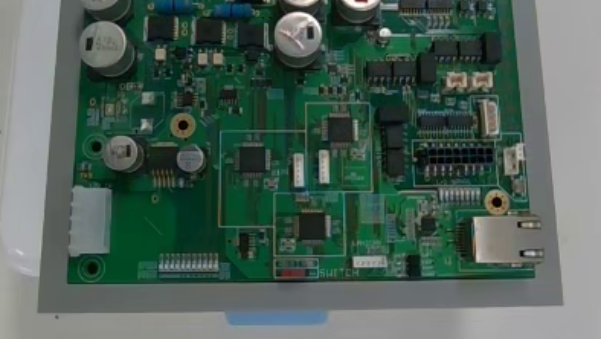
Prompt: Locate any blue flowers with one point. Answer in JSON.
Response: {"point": null}

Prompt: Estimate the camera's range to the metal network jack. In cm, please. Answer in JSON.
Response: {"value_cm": 20.5}

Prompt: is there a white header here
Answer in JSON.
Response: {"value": true}

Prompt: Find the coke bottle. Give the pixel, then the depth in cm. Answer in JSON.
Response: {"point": null, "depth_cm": null}

